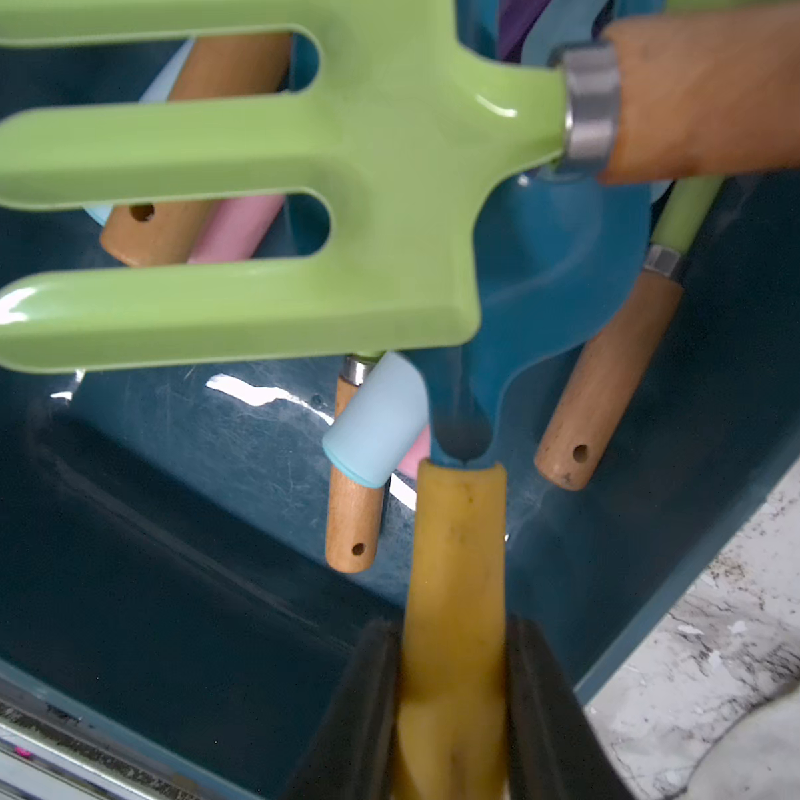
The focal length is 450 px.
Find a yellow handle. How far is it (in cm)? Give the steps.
Position in the image: (452, 701)
Endpoints: (403, 630), (505, 630)
Apparent size = 505 - 403 = 102 px
Actual size: about 1.9 cm
Depth = focal length * actual size / apparent size = 450 * 1.9 / 102 = 8.4 cm
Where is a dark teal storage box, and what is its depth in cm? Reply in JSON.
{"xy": [92, 537], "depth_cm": 19.1}
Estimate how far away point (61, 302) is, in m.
0.06
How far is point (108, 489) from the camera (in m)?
0.20
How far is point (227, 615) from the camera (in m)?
0.20
